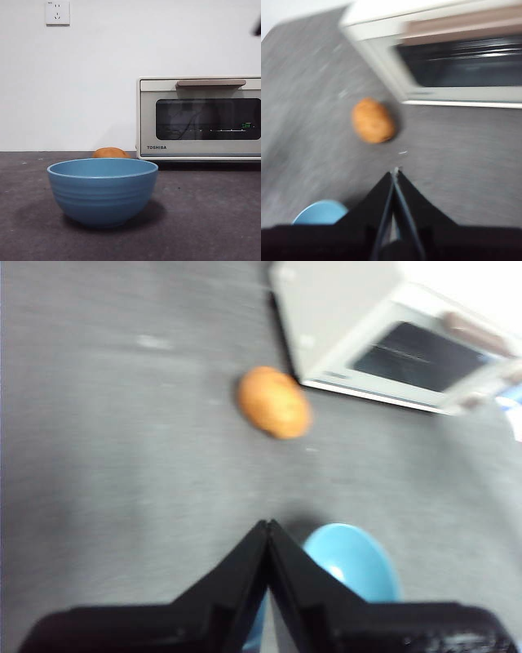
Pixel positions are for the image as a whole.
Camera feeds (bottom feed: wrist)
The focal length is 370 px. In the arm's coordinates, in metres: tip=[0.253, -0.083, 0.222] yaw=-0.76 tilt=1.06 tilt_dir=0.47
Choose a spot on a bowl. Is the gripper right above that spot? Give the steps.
Bowl: pixel (355, 561)
Spot straight below the gripper: (120, 641)
Offset right in the image ~ 0.217 m
Offset up in the image ~ 0.089 m
Image right, in the arm's axes = (cos(yaw), sin(yaw)) = (cos(-0.76), sin(-0.76)) = (0.725, -0.689)
Image up, in the arm's axes = (-sin(yaw), cos(yaw)) = (0.689, 0.725)
Move = offset right * image right + offset up * image up = 0.217 * (0.725, -0.689) + 0.089 * (0.689, 0.725) = (0.219, -0.085) m
New position = tip + move = (0.253, -0.083) + (0.219, -0.085) = (0.472, -0.168) m
Distance to move = sqrt(0.219**2 + (-0.085)**2) = 0.235 m
Lined up (within 0.02 m)? 0.235 >= 0.02, so no
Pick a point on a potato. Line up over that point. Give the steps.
Potato: pixel (274, 401)
Spot straight below the gripper: (120, 641)
Offset right in the image ~ 0.102 m
Offset up in the image ~ 0.241 m
Image right, in the arm's axes = (cos(yaw), sin(yaw)) = (cos(-0.76), sin(-0.76)) = (0.725, -0.689)
Image up, in the arm's axes = (-sin(yaw), cos(yaw)) = (0.689, 0.725)
Move = offset right * image right + offset up * image up = 0.102 * (0.725, -0.689) + 0.241 * (0.689, 0.725) = (0.240, 0.104) m
New position = tip + move = (0.253, -0.083) + (0.240, 0.104) = (0.493, 0.021) m
Distance to move = sqrt(0.240**2 + 0.104**2) = 0.262 m
Lined up to begin with (within 0.02 m)? 0.262 >= 0.02, so no
